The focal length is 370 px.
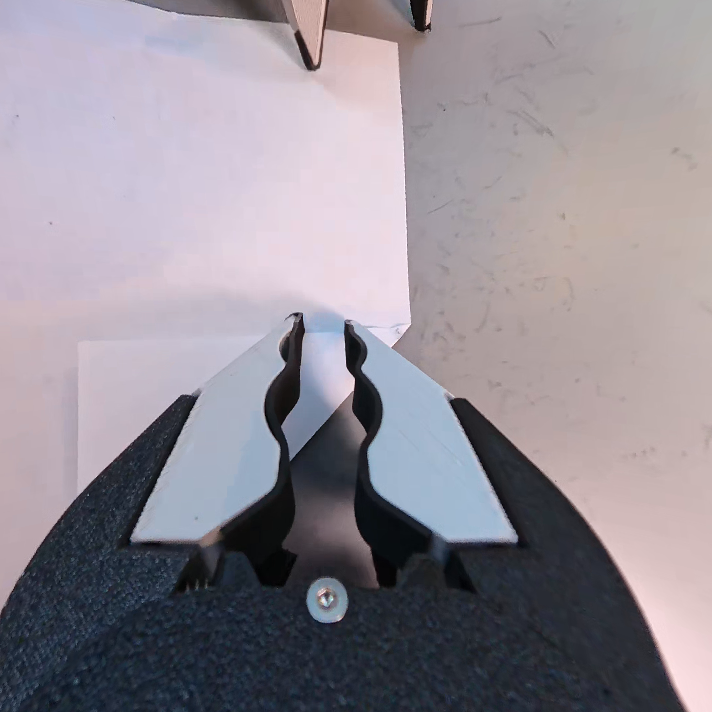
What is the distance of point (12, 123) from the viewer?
14.5 cm

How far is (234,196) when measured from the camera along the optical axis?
0.160 metres

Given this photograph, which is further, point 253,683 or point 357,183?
point 357,183

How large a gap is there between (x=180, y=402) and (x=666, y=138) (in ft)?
0.925

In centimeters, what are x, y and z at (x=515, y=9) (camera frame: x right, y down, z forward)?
(8.7, -19.4, 21.9)

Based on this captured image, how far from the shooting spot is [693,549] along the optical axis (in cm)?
16.8

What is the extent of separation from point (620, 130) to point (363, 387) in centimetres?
22.0

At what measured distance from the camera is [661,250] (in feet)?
0.662

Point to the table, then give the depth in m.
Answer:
(576, 210), 0.197 m

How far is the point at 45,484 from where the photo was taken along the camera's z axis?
12.0 centimetres

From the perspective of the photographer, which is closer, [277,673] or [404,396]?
[277,673]

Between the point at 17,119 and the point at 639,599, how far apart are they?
12.87 inches

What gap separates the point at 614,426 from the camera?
174 millimetres

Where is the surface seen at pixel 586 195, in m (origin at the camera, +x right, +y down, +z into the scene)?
(0.115, -0.082, 0.200)

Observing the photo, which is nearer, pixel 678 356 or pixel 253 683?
pixel 253 683

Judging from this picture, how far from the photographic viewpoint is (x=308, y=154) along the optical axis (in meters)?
0.172

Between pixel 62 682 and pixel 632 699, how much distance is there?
0.070m

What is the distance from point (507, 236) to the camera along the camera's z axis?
0.607 feet
